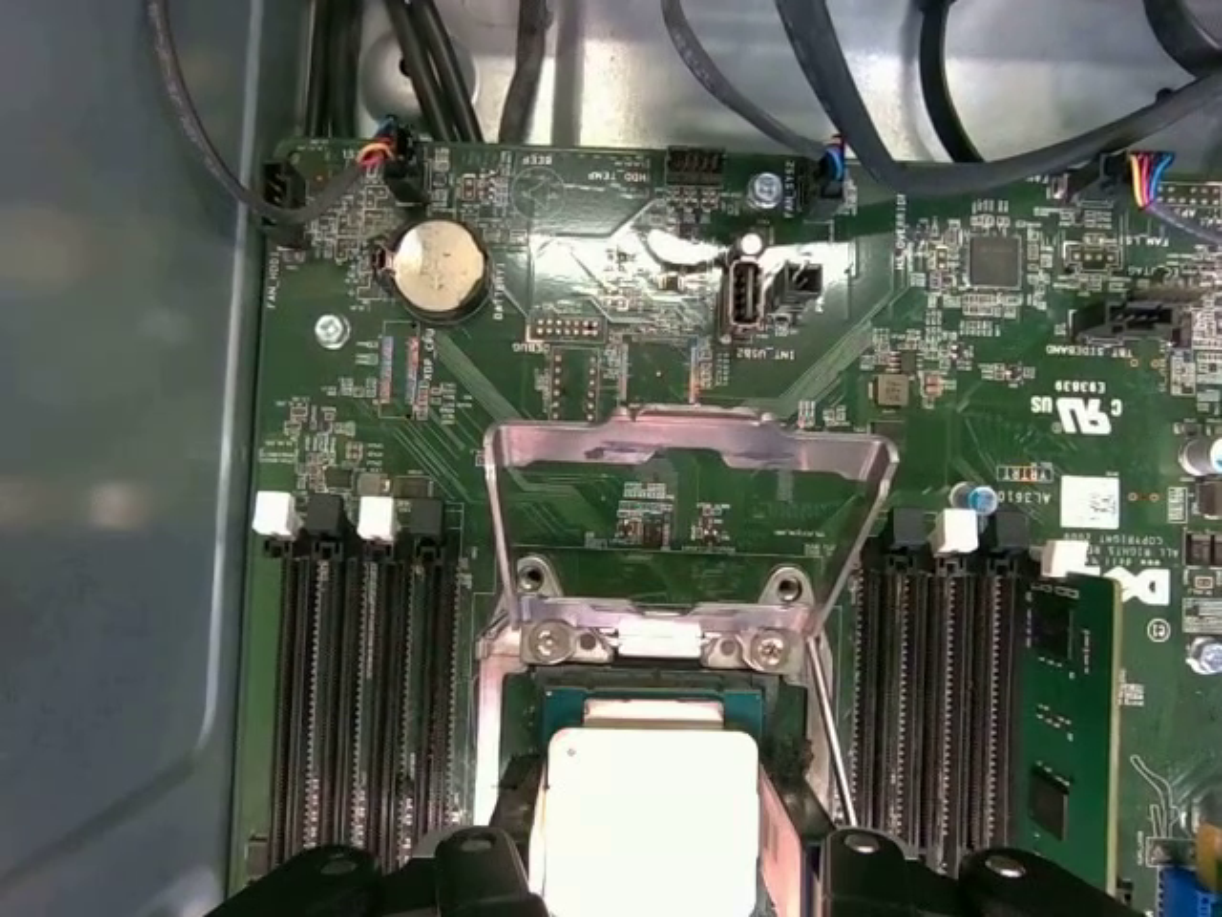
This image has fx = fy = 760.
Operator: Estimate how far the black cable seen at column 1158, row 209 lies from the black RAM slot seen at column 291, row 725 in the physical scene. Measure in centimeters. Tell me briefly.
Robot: 21.0 cm or so.
